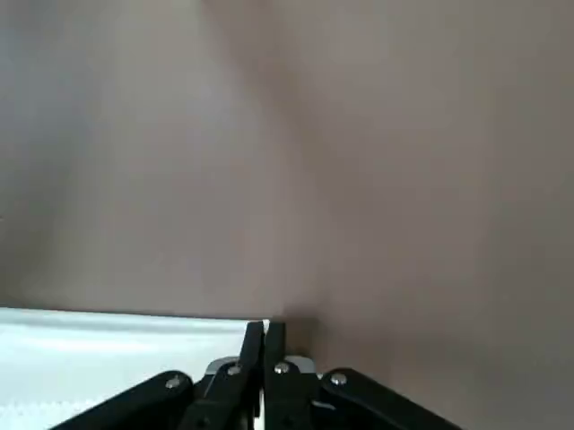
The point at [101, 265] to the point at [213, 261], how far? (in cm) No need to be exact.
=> 7 cm.
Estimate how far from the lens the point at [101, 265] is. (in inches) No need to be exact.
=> 8 in.
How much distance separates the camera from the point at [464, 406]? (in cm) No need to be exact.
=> 14 cm.
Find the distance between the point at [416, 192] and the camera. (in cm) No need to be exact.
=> 17 cm.
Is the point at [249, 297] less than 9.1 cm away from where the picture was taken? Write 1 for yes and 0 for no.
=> 0
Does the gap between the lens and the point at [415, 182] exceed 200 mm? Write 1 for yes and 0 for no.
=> 0
